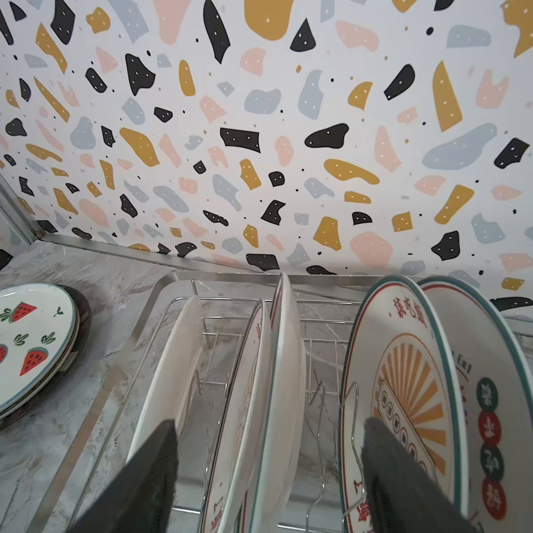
How far does the plates at (x=399, y=369) lie from the point of view of this shot?
That's 22.2 centimetres.
Is the plates at (x=399, y=369) located on the left relative to the gripper in this image? (yes/no)
no
